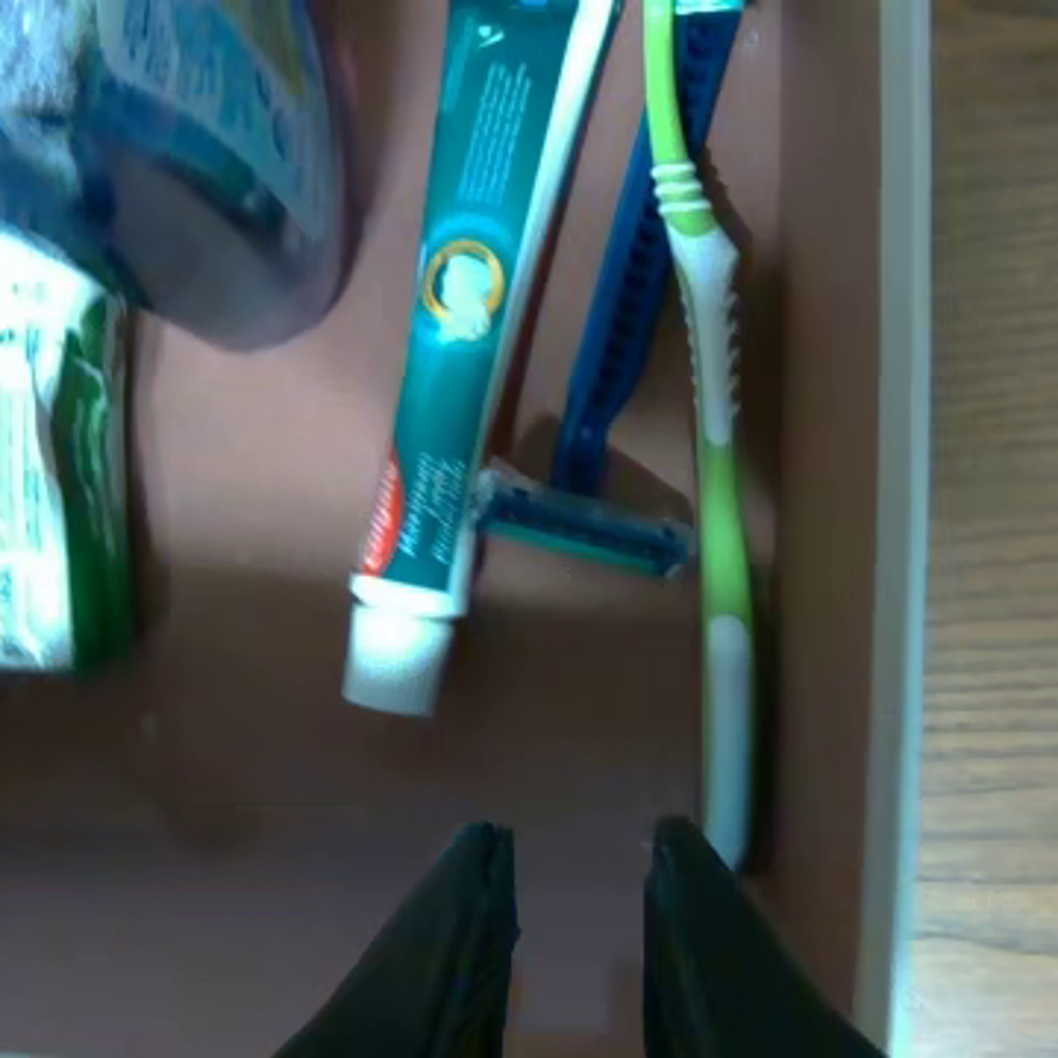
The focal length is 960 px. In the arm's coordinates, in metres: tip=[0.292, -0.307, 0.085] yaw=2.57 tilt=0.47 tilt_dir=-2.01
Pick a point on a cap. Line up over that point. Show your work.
Cap: pixel (401, 645)
Going straight down, the gripper lands at: (581, 710)
Offset right in the image ≈ -0.031 m
Offset up in the image ≈ 0.015 m
Image right, in the arm's axes = (cos(yaw), sin(yaw)) = (cos(2.57), sin(2.57)) = (-0.841, 0.541)
Image up, in the arm's axes = (-sin(yaw), cos(yaw)) = (-0.541, -0.841)
Move = offset right × image right + offset up × image up = -0.031 × (-0.841, 0.541) + 0.015 × (-0.541, -0.841) = (0.018, -0.029) m
Goal = tip + move = (0.292, -0.307) + (0.018, -0.029) = (0.310, -0.336) m
Distance to move = √(0.018² + (-0.029)²) = 0.034 m
Lined up before the move (within 0.02 m)? 0.034 ≥ 0.02, so no
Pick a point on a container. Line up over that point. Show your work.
Container: pixel (39, 865)
Going straight down, the gripper lands at: (581, 710)
Offset right in the image ≈ -0.104 m
Offset up in the image ≈ -0.030 m
Image right, in the arm's axes = (cos(yaw), sin(yaw)) = (cos(2.57), sin(2.57)) = (-0.841, 0.541)
Image up, in the arm's axes = (-sin(yaw), cos(yaw)) = (-0.541, -0.841)
Move = offset right × image right + offset up × image up = -0.104 × (-0.841, 0.541) + (-0.030) × (-0.541, -0.841) = (0.104, -0.031) m
Goal = tip + move = (0.292, -0.307) + (0.104, -0.031) = (0.396, -0.338) m
Distance to move = √(0.104² + (-0.031)²) = 0.109 m
Lined up before the move (within 0.02 m)? 0.109 ≥ 0.02, so no
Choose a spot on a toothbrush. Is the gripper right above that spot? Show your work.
Toothbrush: pixel (700, 245)
Going straight down, the gripper lands at: (581, 710)
Offset right in the image ≈ 0.022 m
Offset up in the image ≈ 0.089 m
Image right, in the arm's axes = (cos(yaw), sin(yaw)) = (cos(2.57), sin(2.57)) = (-0.841, 0.541)
Image up, in the arm's axes = (-sin(yaw), cos(yaw)) = (-0.541, -0.841)
Move = offset right × image right + offset up × image up = 0.022 × (-0.841, 0.541) + 0.089 × (-0.541, -0.841) = (-0.067, -0.063) m
Goal = tip + move = (0.292, -0.307) + (-0.067, -0.063) = (0.225, -0.370) m
Distance to move = √((-0.067)² + (-0.063)²) = 0.092 m
Lined up (within 0.02 m)? 0.092 ≥ 0.02, so no
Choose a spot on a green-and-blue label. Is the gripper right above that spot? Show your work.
Green-and-blue label: pixel (504, 60)
Going straight down, the gripper lands at: (581, 710)
Offset right in the image ≈ -0.014 m
Offset up in the image ≈ 0.120 m
Image right, in the arm's axes = (cos(yaw), sin(yaw)) = (cos(2.57), sin(2.57)) = (-0.841, 0.541)
Image up, in the arm's axes = (-sin(yaw), cos(yaw)) = (-0.541, -0.841)
Move = offset right × image right + offset up × image up = -0.014 × (-0.841, 0.541) + 0.120 × (-0.541, -0.841) = (-0.053, -0.108) m
Goal = tip + move = (0.292, -0.307) + (-0.053, -0.108) = (0.239, -0.415) m
Distance to move = √((-0.053)² + (-0.108)²) = 0.120 m
Lined up (within 0.02 m)? 0.120 ≥ 0.02, so no
